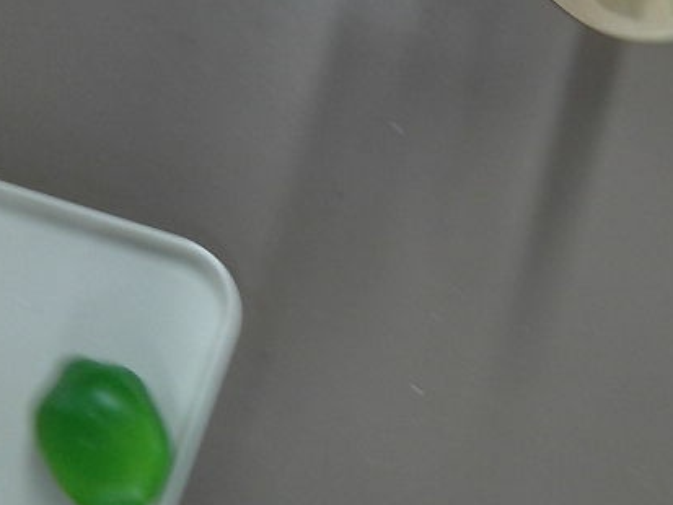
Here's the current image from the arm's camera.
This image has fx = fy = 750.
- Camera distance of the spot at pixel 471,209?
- Looks like 373 millimetres.
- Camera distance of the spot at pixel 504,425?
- Looks like 367 millimetres.
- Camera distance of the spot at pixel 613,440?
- Looks like 373 millimetres.
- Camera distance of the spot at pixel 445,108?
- Looks like 375 millimetres.
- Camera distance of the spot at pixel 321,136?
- Looks like 367 millimetres.
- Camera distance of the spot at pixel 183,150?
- Looks like 359 millimetres.
